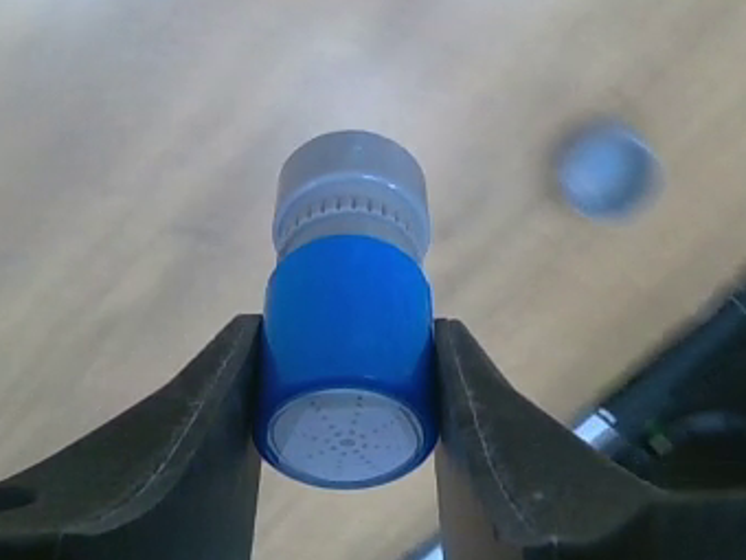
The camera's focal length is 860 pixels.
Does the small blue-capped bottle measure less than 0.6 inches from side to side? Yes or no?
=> No
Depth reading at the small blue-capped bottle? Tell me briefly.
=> Its depth is about 4.8 inches.
